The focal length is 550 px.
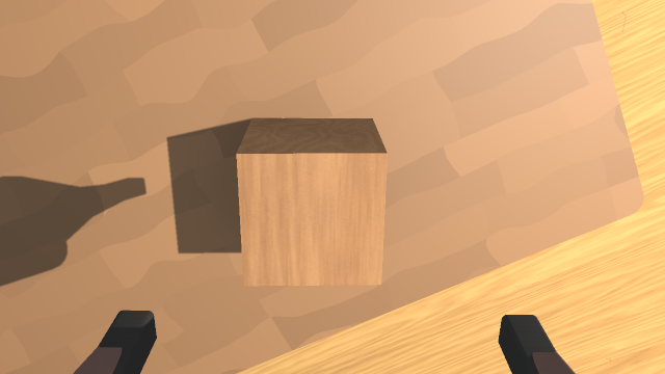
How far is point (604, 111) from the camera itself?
0.28m

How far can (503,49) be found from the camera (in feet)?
0.88

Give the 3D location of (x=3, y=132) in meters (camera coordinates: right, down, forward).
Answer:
(-0.163, -0.027, 0.274)

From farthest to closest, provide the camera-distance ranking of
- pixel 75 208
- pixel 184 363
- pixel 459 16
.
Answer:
pixel 184 363 > pixel 75 208 > pixel 459 16

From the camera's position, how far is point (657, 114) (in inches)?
11.15

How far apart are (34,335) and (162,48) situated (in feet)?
0.60

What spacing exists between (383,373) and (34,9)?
27.0cm

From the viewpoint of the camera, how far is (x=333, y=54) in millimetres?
266

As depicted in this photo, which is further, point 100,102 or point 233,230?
point 233,230

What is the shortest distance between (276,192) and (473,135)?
11.4cm

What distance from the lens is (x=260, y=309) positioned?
0.31m

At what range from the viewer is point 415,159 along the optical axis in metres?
0.29

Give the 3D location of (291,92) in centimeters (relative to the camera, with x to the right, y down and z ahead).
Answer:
(-2.0, -4.6, 27.2)

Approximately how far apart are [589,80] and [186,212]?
0.22 metres

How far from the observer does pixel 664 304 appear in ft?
1.06

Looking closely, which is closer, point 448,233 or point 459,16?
point 459,16

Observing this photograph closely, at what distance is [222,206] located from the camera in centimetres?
29.1
